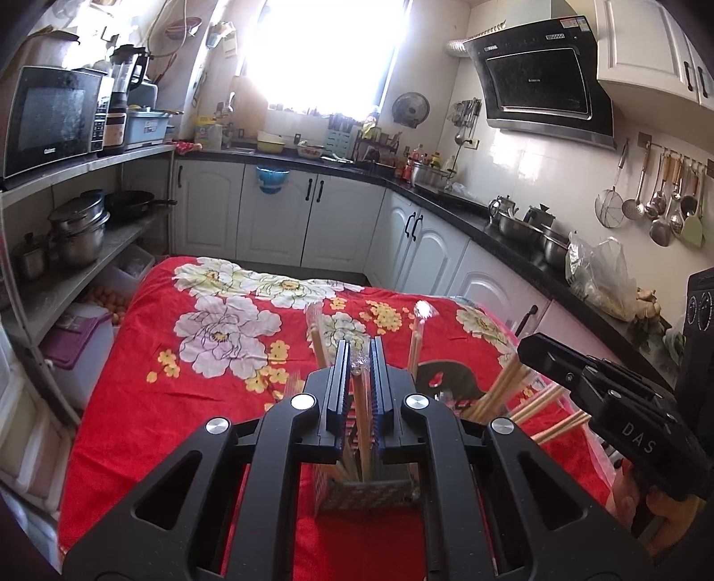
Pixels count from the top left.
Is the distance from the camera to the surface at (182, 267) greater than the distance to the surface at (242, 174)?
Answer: No
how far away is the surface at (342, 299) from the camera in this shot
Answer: 1.7 feet
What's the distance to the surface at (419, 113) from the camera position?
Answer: 5.9 feet
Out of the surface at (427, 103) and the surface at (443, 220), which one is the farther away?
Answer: The surface at (427, 103)
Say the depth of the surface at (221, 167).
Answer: 4.1 feet
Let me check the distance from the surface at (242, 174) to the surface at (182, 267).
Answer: 3.5 feet
